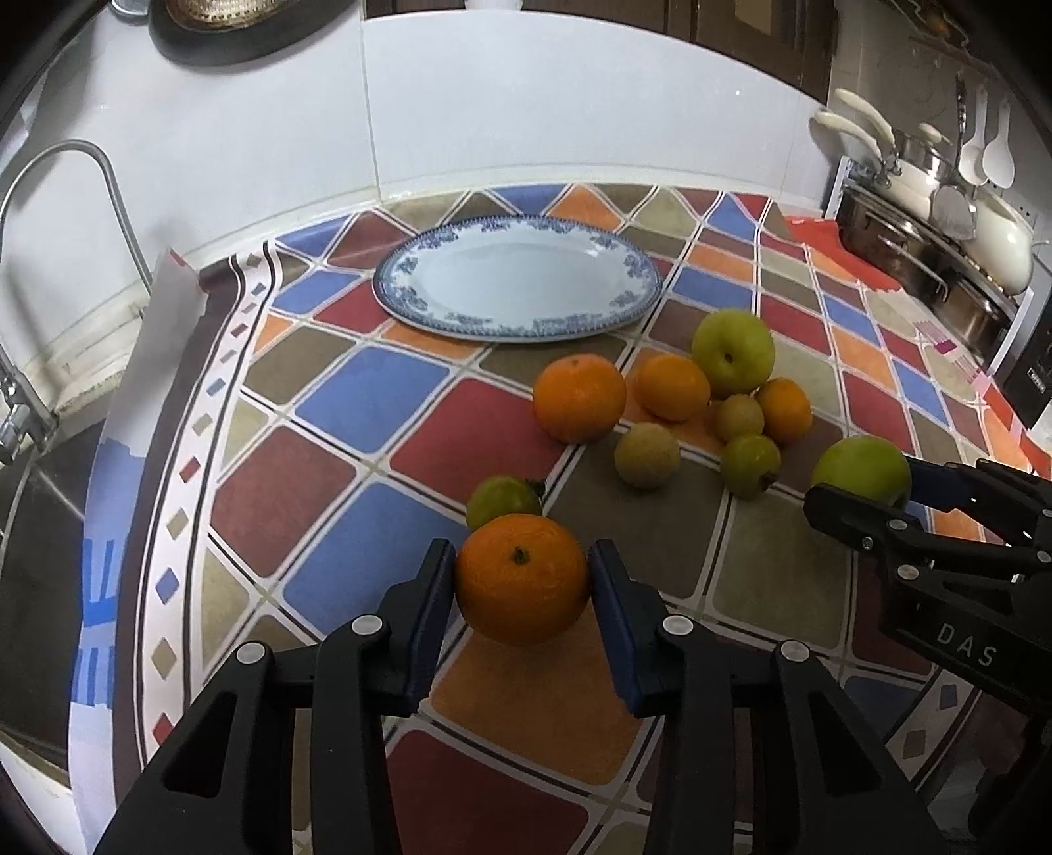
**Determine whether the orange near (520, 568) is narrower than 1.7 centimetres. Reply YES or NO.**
NO.

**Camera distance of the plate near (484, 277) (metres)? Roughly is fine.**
About 0.29 metres.

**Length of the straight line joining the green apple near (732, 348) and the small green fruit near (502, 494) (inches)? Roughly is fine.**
About 5 inches.

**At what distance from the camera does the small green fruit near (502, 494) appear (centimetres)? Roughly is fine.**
About 14 centimetres.

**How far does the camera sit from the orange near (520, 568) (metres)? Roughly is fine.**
About 0.10 metres.

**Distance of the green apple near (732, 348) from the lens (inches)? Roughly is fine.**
About 7 inches.

